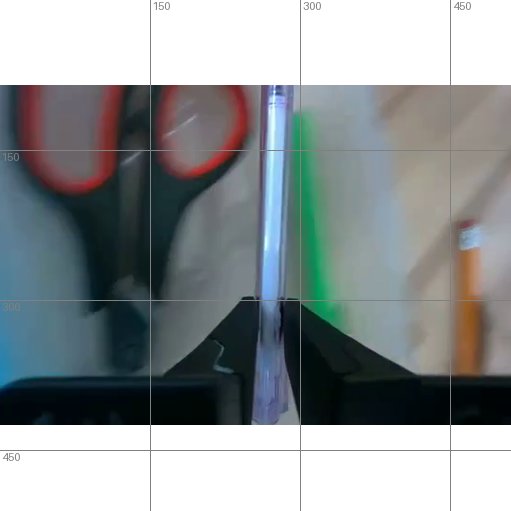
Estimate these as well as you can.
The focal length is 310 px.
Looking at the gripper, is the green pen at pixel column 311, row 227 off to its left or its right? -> right
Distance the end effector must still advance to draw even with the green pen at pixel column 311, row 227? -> 1.8 inches
